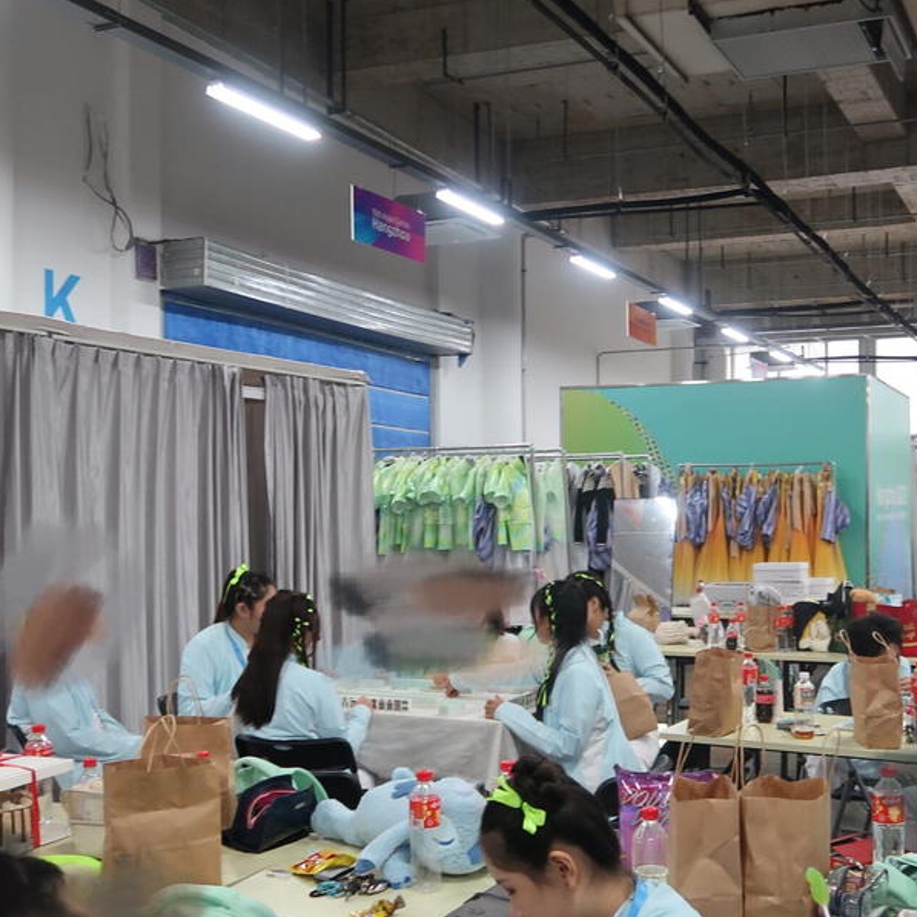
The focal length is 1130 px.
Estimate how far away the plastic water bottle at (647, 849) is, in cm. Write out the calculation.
Edges: (648, 806), (650, 881)
Physical size: about 18.2 cm
Size in the image = sqrt((650 - 648)^2 + (881 - 806)^2) = 75 px
Distance = focal length * physical size / size in the image = 1130 * 18.2 / 75 = 274.2 cm
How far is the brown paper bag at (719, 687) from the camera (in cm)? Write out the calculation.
Edges: (716, 647), (715, 737)
Physical size: about 37.6 cm
Size in the image = sqrt((716 - 715)^2 + (737 - 647)^2) = 90 px
Distance = focal length * physical size / size in the image = 1130 * 37.6 / 90 = 472.1 cm
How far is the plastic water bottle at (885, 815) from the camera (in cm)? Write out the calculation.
Edges: (887, 769), (887, 858)
Physical size: about 24.8 cm
Size in the image = 858 - 769 = 89 px
Distance = focal length * physical size / size in the image = 1130 * 24.8 / 89 = 314.9 cm
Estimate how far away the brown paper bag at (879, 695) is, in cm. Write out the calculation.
Edges: (875, 656), (881, 750)
Physical size: about 35.7 cm
Size in the image = sqrt((881 - 875)^2 + (750 - 656)^2) = 94 px
Distance = focal length * physical size / size in the image = 1130 * 35.7 / 94 = 429.2 cm
